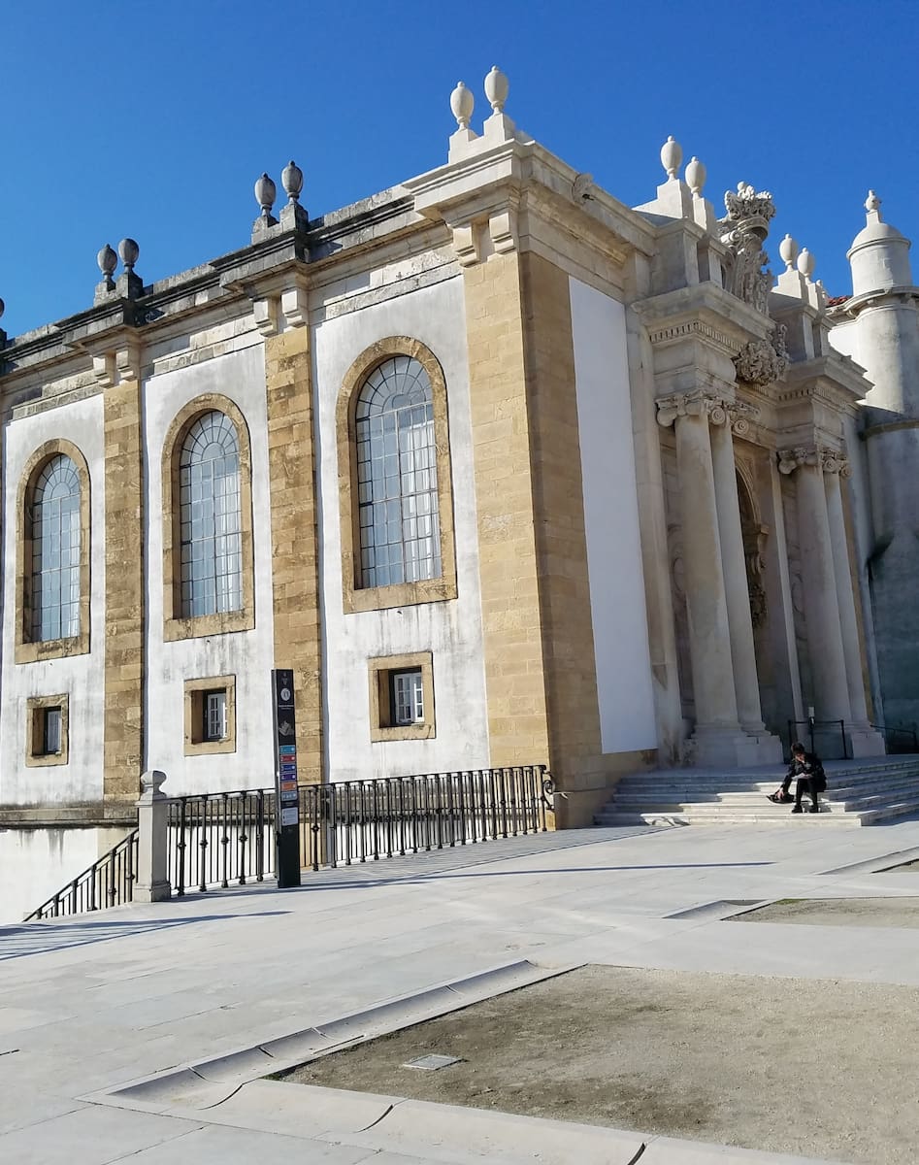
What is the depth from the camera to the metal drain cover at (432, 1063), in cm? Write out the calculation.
Edges: (402, 1066), (461, 1059)
True span parallel to the image plane ≈ 28.0 cm
Span in pixels = √((461 − 402)² + (1066 − 1059)²) = 59 px
Focal length ≈ 1180 px
Depth = focal length × true span / span in pixels = 1180 × 28.0 / 59 = 560.0 cm
